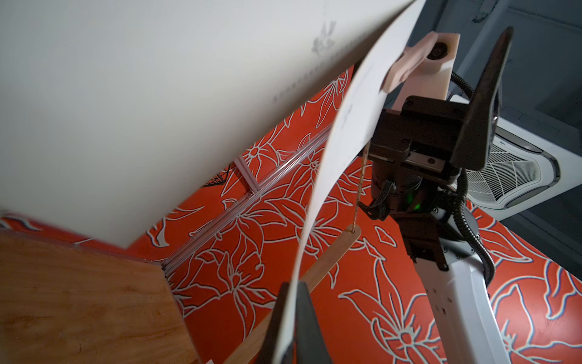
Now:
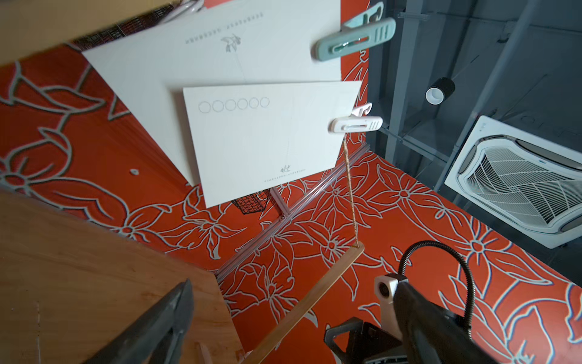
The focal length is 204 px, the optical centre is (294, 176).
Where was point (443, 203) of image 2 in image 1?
hidden
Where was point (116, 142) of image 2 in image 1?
out of view
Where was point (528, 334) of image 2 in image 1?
[510, 313]
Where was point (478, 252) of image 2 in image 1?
hidden
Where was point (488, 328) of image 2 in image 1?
hidden
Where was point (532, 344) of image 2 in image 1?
[513, 323]
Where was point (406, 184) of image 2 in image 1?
hidden
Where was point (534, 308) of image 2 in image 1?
[516, 286]
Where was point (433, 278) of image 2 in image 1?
hidden
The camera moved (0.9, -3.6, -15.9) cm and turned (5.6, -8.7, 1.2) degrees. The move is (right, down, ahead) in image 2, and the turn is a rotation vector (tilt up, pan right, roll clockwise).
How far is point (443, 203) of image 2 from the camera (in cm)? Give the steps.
Same point in image 1: hidden, so can't triangulate
Depth by eye: about 84.7 cm
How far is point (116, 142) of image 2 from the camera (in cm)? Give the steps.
Same point in image 1: out of view, so can't triangulate
Depth by eye: about 44.1 cm
